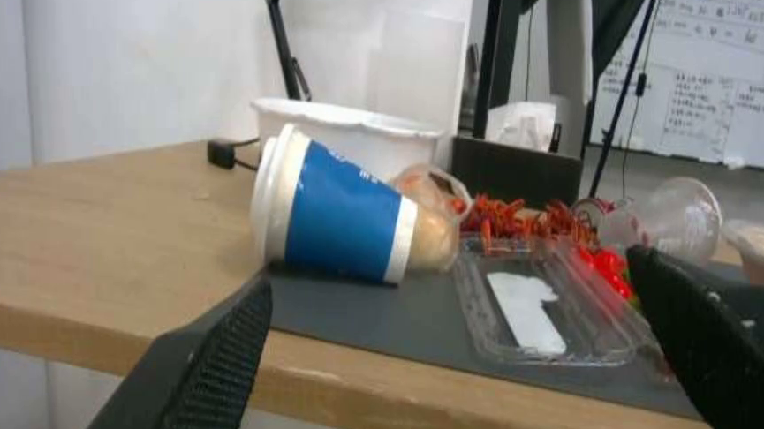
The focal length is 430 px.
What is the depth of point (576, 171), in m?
0.72
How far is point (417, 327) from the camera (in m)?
0.30
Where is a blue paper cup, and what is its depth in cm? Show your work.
Location: (323, 214)
Edge pixels: (255, 189), (415, 221)
Size in pixels = sqrt((415 - 255)^2 + (221 - 189)^2) = 163 px
Real size: about 12.3 cm
Distance from the camera = focal length * real size / size in pixels = 430 * 12.3 / 163 = 32.4 cm
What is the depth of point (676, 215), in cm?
47.5
